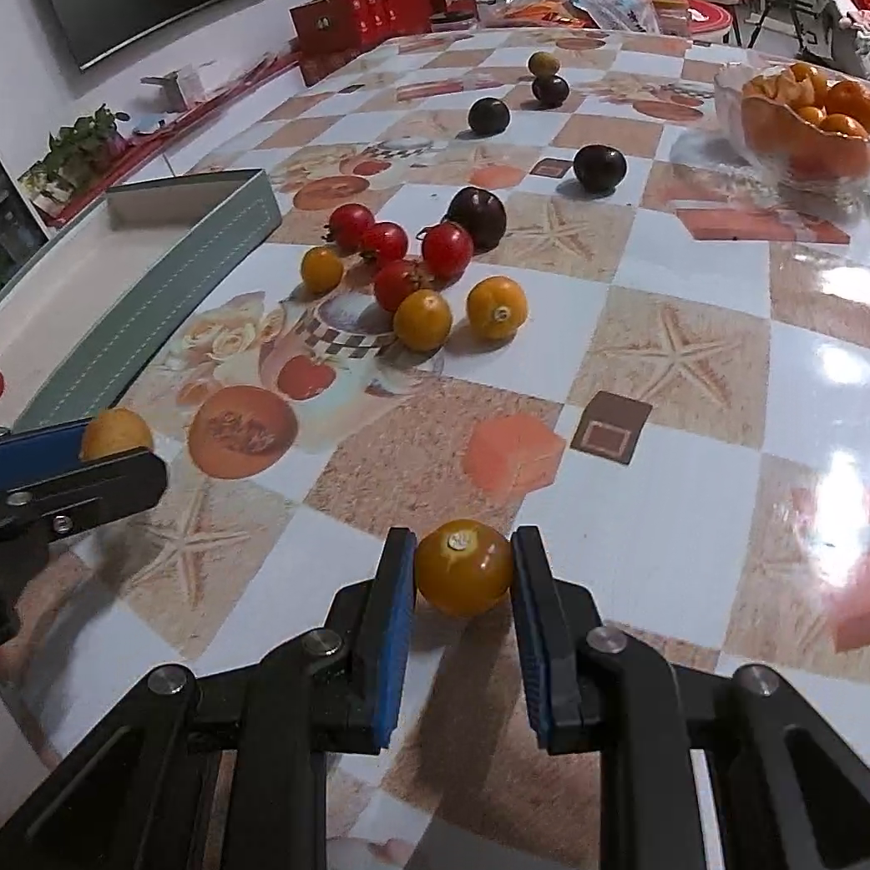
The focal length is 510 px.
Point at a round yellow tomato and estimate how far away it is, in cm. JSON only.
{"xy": [463, 566], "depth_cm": 10.7}
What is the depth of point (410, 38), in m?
0.54
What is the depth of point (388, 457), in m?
0.16
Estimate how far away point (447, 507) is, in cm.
14.8
